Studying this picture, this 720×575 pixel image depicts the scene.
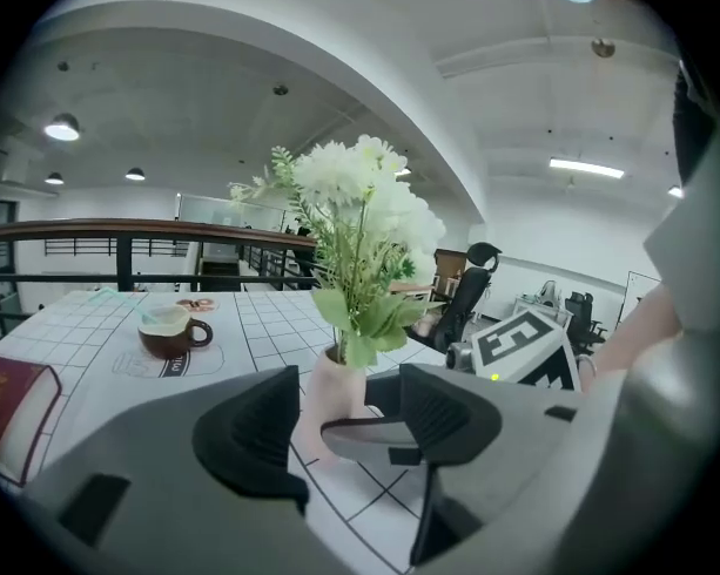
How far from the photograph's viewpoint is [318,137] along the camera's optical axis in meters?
3.013

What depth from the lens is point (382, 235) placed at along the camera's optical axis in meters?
0.137

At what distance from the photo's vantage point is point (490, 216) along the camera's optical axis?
318.5cm

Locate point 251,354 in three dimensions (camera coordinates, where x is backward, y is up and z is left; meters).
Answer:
(-0.286, -0.127, 0.199)

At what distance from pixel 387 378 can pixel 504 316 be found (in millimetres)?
4149

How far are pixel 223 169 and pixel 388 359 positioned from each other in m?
5.635

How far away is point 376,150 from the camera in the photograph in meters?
0.133

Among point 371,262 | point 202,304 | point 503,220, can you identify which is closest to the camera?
point 371,262

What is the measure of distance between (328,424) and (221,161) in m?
5.648

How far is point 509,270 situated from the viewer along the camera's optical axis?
3.012m

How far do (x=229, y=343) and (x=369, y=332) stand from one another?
32.5 cm

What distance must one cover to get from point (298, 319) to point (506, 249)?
4169 mm

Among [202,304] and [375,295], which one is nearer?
[375,295]

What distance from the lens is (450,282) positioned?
3.632 meters

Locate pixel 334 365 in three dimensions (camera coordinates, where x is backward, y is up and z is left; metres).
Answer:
(-0.131, -0.061, 0.020)

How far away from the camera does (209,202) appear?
3697 millimetres

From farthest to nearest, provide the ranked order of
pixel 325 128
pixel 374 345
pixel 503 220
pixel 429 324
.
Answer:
pixel 503 220 → pixel 325 128 → pixel 429 324 → pixel 374 345

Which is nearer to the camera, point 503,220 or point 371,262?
point 371,262

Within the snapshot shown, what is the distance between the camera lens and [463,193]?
2270mm

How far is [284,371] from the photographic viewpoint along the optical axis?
83 millimetres

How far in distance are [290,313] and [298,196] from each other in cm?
43.6

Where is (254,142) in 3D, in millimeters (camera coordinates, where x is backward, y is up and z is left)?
(-2897, 3254, 2345)

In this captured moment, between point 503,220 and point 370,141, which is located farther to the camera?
point 503,220
